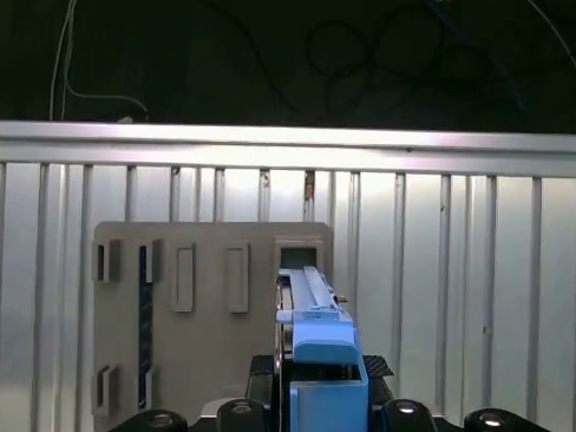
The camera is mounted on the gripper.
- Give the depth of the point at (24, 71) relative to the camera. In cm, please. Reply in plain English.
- About 126.3 cm from the camera.
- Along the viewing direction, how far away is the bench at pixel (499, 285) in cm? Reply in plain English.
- The camera is 41.2 cm from the bench at pixel (499, 285).
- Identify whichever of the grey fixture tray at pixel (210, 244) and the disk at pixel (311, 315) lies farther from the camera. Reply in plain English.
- Farther: the grey fixture tray
